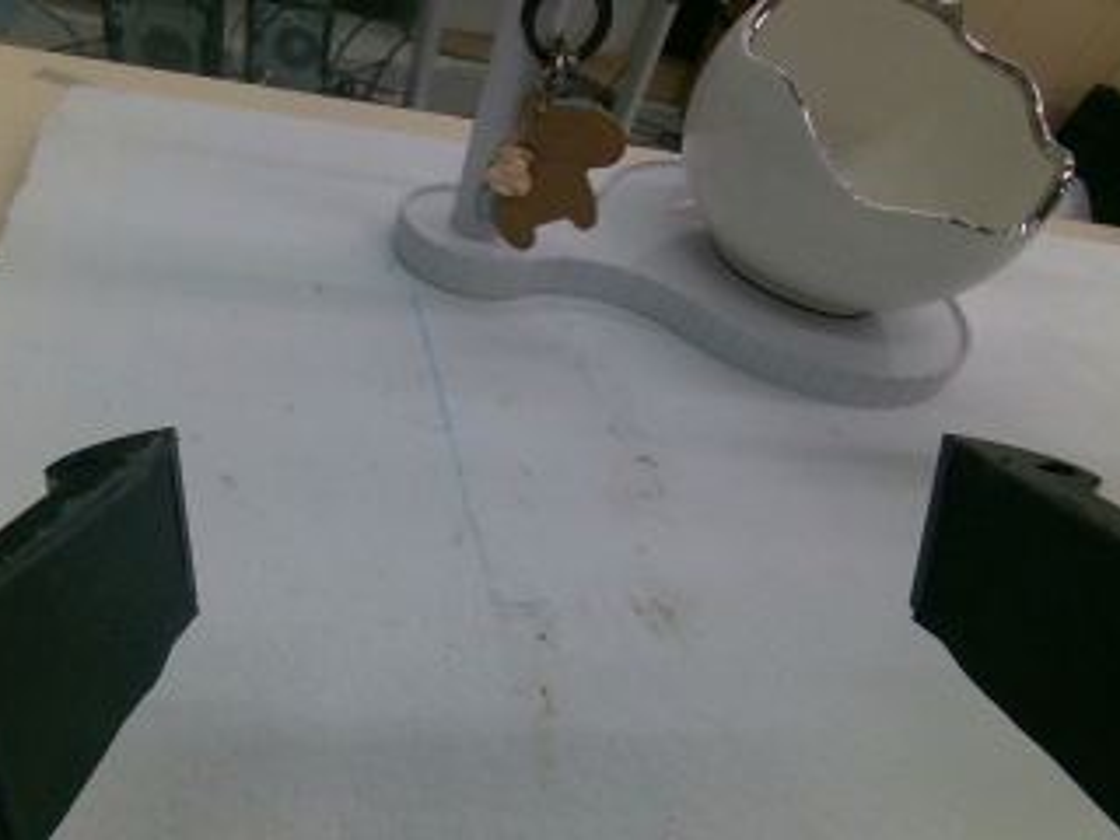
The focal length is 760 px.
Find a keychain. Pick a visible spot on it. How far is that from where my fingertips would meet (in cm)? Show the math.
Where the fingertips would meet: pixel (541, 469), depth ≈ 11.4 cm
Keychain: pixel (565, 145), depth ≈ 24.1 cm
Ahead = object depth - fingertip depth = 24.1 - 11.4 = 12.7 cm
Right of the fingertips ≈ 1.8 cm
Down from the fingertips ≈ -9.5 cm
Total distance = sqrt(ahead^2 + right^2 + down^2) = sqrt(12.7^2 + 1.8^2 + (-9.5)^2) = 16.0 cm
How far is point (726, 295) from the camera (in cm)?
29.3
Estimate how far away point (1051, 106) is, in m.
2.780
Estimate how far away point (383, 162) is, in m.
0.337
